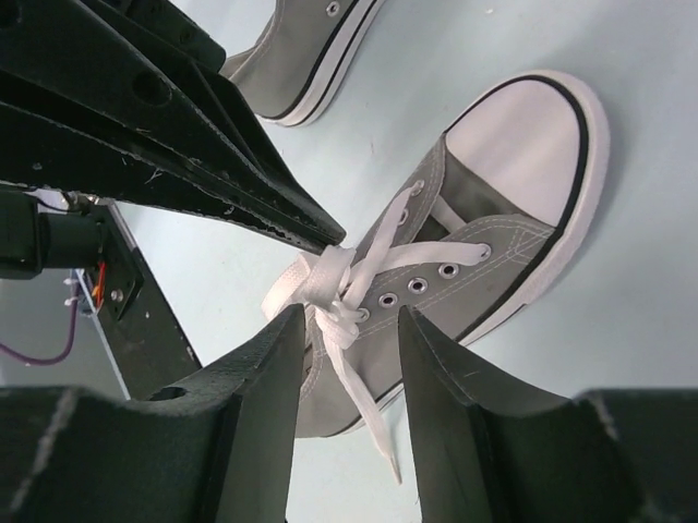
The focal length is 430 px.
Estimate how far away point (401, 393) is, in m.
0.27
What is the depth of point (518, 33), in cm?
23.1
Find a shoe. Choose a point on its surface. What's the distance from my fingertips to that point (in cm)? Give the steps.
Where the fingertips would meet: at (350, 312), depth ≈ 14.9 cm
Shoe: at (289, 76), depth ≈ 27.6 cm
Ahead = object depth - fingertip depth = 27.6 - 14.9 = 12.7 cm
Right of the fingertips ≈ -4.0 cm
Down from the fingertips ≈ -13.9 cm
Total distance = √(ahead² + right² + down²) = √(12.7² + (-4.0)² + (-13.9)²) = 19.2 cm
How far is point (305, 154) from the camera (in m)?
0.32
